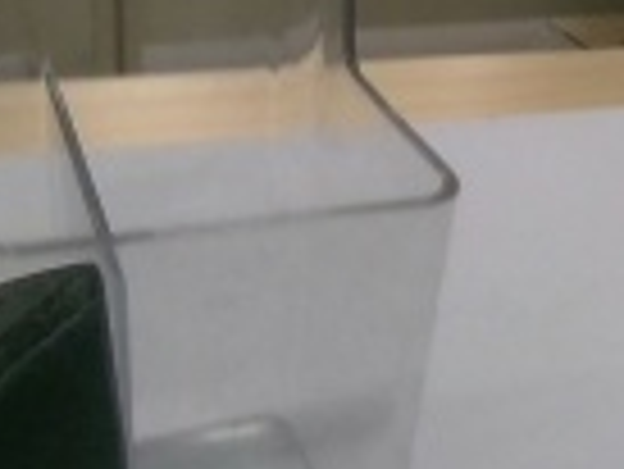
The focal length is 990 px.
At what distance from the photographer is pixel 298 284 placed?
12.3 centimetres

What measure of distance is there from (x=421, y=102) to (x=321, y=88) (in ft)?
0.80

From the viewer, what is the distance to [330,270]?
124 millimetres

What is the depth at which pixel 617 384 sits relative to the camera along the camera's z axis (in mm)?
227

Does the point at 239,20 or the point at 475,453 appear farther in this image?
the point at 475,453

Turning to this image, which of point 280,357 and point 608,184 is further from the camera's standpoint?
point 608,184

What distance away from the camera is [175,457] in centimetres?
13.2

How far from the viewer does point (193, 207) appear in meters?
0.18

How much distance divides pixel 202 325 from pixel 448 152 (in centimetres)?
21.3

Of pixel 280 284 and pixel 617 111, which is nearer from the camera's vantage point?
pixel 280 284

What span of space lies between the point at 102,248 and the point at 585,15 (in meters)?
1.81

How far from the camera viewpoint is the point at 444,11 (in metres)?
1.67

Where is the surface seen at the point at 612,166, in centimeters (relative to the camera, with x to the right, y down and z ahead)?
(10.2, -2.3, 32.4)

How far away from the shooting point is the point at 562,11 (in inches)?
69.75

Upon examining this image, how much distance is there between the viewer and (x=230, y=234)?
4.55 inches

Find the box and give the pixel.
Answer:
[220, 211]

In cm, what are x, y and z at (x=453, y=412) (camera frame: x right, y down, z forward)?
(3.2, 4.0, 21.8)

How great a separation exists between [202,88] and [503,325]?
0.352 ft
